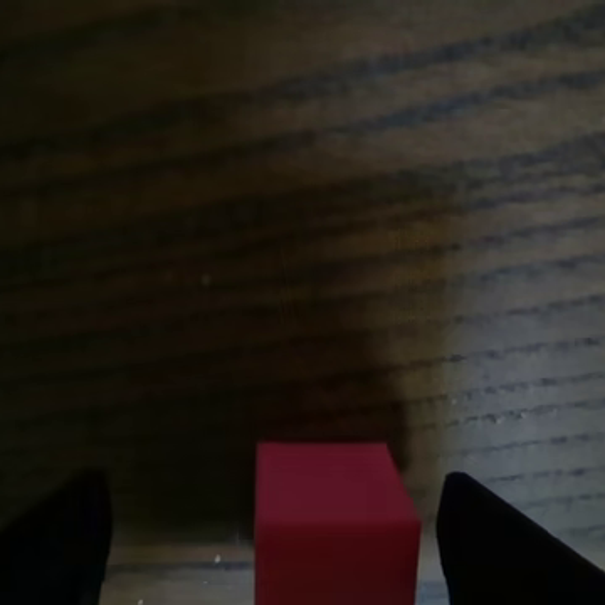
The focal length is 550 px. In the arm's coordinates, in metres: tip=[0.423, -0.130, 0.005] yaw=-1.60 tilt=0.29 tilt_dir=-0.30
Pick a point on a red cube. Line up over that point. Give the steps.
Red cube: pixel (336, 515)
Where the gripper would land: (268, 505)
Offset right in the image ≈ 0.010 m
Offset up in the image ≈ 0.008 m
Image right, in the arm's axes = (cos(yaw), sin(yaw)) = (cos(-1.60), sin(-1.60)) = (-0.029, -1.000)
Image up, in the arm's axes = (-sin(yaw), cos(yaw)) = (1.000, -0.029)
Move = offset right × image right + offset up × image up = 0.010 × (-0.029, -1.000) + 0.008 × (1.000, -0.029) = (0.008, -0.010) m
New position = tip + move = (0.423, -0.130) + (0.008, -0.010) = (0.431, -0.140) m
Length of the move = √(0.008² + (-0.010)²) = 0.013 m
Lined up before the move (within 0.02 m)? 0.013 < 0.02, so yes
